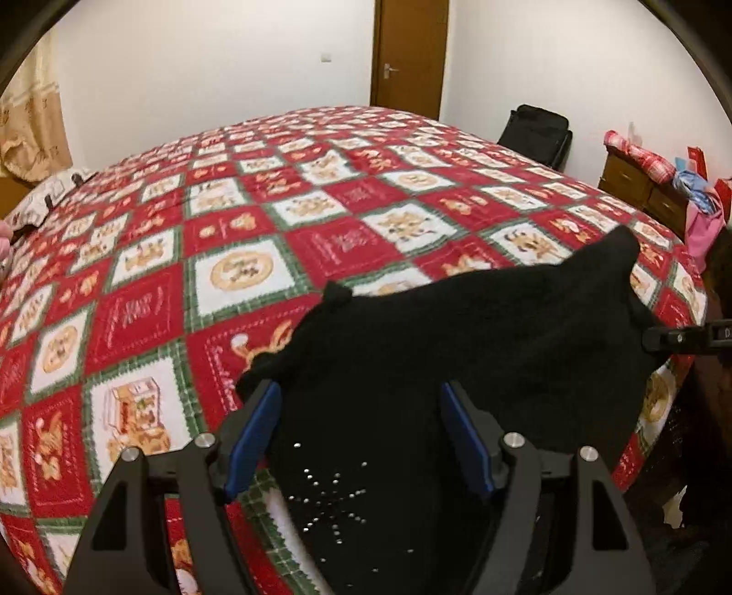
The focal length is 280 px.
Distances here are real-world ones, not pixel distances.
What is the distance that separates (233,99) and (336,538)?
7.827 feet

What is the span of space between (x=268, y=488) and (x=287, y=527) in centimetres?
2.2

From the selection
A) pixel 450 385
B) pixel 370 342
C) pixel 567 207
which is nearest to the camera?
pixel 450 385

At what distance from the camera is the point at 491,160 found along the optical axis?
0.525m

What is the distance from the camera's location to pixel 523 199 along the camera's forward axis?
0.323 m

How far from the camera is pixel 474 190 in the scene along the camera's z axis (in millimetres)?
337

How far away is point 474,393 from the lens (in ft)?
0.381

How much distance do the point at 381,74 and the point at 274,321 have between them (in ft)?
8.973

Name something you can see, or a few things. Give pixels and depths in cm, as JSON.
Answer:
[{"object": "bed", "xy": [238, 273], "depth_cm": 20.4}]

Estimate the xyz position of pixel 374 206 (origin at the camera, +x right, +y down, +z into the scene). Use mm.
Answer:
(19, -122, 307)

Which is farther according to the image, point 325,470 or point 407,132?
point 407,132

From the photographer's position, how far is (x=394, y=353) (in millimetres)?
129

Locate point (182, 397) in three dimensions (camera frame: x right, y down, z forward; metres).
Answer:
(-0.099, 0.048, 0.131)

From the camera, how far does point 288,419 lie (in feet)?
0.391

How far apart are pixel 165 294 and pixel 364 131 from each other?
0.685m

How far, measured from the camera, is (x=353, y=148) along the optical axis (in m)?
0.483

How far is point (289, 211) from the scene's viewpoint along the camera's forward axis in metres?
0.293

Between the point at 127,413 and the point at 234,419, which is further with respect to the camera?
the point at 127,413
